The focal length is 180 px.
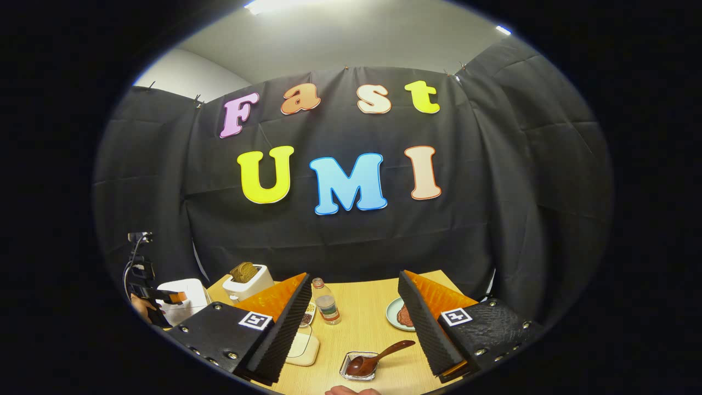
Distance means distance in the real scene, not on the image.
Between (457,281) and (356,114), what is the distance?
121.3 cm

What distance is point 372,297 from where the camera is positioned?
0.596 m

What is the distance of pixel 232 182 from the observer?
80.3 centimetres

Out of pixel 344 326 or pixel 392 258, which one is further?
pixel 392 258

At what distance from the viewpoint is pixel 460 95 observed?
0.809 meters

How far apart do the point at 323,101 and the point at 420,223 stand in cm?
92.5

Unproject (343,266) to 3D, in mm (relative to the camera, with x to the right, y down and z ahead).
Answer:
(-48, 389, 864)

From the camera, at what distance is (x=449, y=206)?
0.827 meters

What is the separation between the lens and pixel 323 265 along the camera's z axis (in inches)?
34.04

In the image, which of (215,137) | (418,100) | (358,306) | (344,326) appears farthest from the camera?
(418,100)

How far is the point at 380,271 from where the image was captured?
857 millimetres

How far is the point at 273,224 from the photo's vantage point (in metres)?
0.851

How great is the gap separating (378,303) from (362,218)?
0.457m

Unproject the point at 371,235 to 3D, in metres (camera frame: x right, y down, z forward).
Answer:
(0.092, 0.194, 0.857)

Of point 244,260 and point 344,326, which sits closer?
point 344,326

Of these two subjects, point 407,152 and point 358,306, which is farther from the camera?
point 407,152

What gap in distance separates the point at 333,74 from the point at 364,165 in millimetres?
750

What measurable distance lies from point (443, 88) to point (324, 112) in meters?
0.834

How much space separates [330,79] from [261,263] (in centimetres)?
132.2

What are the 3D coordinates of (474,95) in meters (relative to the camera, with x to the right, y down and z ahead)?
(0.815, -0.799, 0.750)

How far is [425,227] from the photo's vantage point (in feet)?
2.740

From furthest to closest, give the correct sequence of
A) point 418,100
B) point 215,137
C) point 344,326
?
point 418,100 > point 215,137 > point 344,326

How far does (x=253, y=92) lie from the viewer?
778 mm
